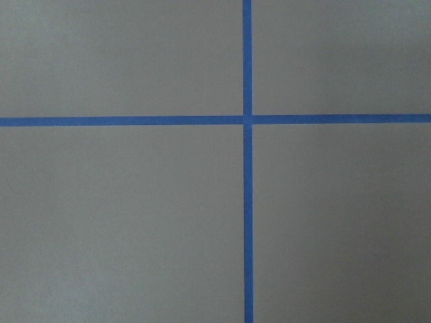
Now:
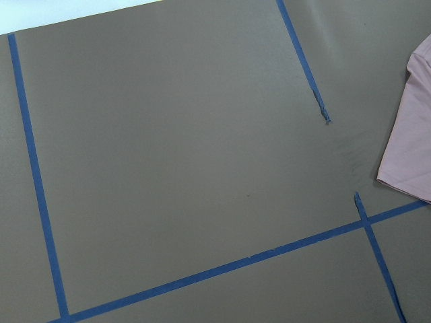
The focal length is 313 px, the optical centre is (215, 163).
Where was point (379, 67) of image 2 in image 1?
out of view
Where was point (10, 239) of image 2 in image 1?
[203, 19]
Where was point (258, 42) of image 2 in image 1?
out of view
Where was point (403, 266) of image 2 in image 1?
out of view
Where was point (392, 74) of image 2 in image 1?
out of view
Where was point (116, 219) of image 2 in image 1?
[322, 29]
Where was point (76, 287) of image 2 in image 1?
[263, 91]
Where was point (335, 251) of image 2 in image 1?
out of view
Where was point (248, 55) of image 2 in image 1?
out of view
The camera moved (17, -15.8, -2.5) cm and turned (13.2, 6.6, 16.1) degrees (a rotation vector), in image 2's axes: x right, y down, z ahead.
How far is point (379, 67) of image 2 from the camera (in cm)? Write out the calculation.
Match in image 1: out of view, so can't triangulate
Estimated depth ≈ 48.2 cm
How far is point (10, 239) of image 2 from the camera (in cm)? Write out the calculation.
Match in image 1: (203, 19)
Lens distortion: small
With the camera's turn undone = (203, 19) rotated by (-13.2, -6.6, -16.1) degrees = (141, 110)
Disparity in x = 141 - 10 = 131 px
Pixels from centre = 141 - 215 = -74 px
Depth = (focal length × move right - pixels from centre × move ahead) / disparity = (313 × 17 - (-74) × (-2.5)) / 131 = (5321 - 185) / 131 = 5136 / 131 = 39.2 cm
